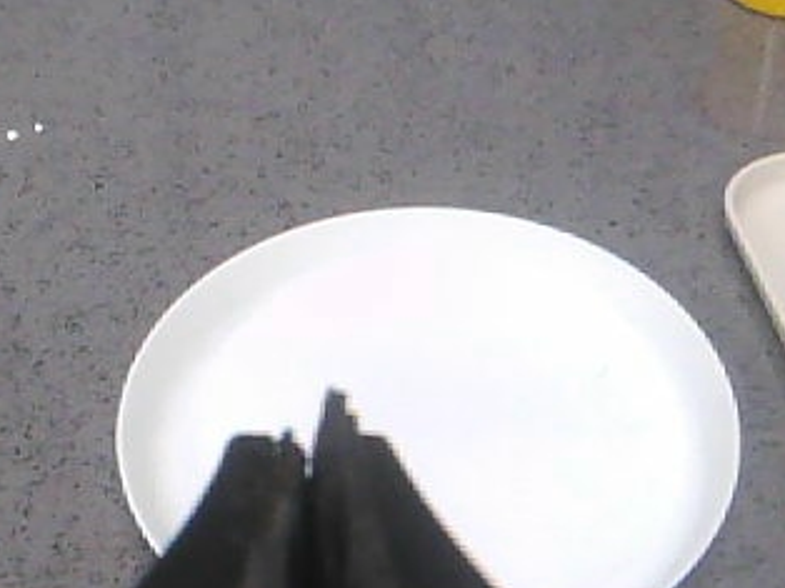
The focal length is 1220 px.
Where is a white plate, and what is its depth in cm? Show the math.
Location: (548, 396)
Opposite edges: (147, 336), (734, 483)
Size in pixels = sqrt((734 - 147)^2 + (483 - 336)^2) = 605 px
Actual size ≈ 18.6 cm
Depth = focal length * actual size / size in pixels = 1220 * 18.6 / 605 = 37.5 cm
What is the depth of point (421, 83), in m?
0.549
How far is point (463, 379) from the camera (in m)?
0.406
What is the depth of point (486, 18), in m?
0.590
